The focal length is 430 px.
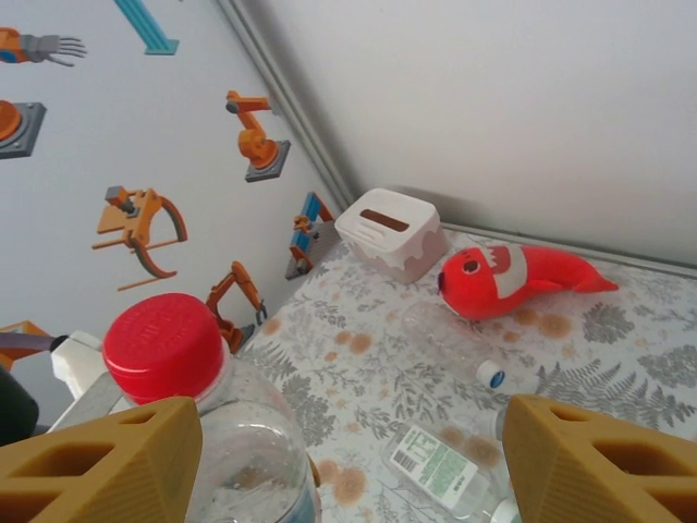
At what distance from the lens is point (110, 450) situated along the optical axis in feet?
0.23

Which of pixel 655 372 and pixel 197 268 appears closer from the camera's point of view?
pixel 655 372

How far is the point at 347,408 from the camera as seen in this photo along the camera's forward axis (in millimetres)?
630

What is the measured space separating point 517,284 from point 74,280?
0.68 m

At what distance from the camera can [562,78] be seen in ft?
1.68

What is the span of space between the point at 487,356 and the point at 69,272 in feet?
2.13

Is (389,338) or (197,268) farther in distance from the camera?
(197,268)

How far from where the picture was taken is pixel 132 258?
73.7 cm

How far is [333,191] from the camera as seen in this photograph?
3.243 ft

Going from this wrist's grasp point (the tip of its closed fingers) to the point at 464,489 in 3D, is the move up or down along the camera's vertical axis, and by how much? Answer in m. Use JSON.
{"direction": "down", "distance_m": 0.204}

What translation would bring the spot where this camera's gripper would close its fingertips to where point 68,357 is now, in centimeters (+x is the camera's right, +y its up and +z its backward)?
(-12.8, -1.0, -9.9)

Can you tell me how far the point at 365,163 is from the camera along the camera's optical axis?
37.75 inches

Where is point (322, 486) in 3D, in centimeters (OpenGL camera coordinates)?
(-3.5, -29.7, -56.1)

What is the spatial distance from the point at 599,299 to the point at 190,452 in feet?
1.99

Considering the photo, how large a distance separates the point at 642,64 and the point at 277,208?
65.7 centimetres

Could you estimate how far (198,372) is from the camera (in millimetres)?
126

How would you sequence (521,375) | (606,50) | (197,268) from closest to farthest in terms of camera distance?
(606,50) → (521,375) → (197,268)

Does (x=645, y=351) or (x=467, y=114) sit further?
(x=467, y=114)

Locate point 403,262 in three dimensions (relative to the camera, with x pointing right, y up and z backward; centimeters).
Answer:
(8.9, -0.2, -71.2)

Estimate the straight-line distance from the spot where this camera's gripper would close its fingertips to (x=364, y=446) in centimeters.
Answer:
52.9

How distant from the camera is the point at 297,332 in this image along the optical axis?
795 mm

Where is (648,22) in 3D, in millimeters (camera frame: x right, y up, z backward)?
(292, 232, -415)

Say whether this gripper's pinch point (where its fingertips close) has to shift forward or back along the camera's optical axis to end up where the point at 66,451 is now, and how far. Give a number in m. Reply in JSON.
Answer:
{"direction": "back", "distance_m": 0.022}

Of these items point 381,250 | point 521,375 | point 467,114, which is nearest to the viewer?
point 521,375

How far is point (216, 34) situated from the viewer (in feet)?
2.44

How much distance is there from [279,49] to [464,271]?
0.56 meters

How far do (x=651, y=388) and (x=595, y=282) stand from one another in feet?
0.45
